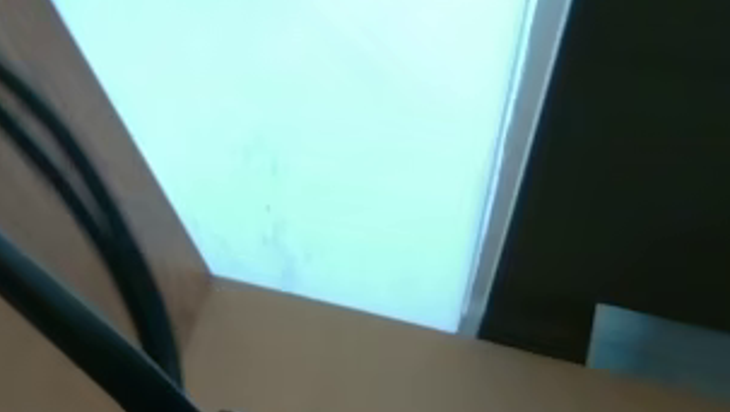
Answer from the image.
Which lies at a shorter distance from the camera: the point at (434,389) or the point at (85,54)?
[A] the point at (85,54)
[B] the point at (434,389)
[A]
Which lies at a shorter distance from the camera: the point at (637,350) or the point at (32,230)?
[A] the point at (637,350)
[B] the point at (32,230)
[B]
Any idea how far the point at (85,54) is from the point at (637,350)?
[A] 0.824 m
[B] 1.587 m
[A]
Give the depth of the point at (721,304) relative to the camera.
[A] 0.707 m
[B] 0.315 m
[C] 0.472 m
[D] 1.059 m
[D]
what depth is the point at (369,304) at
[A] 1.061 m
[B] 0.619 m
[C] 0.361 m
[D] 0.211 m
[A]
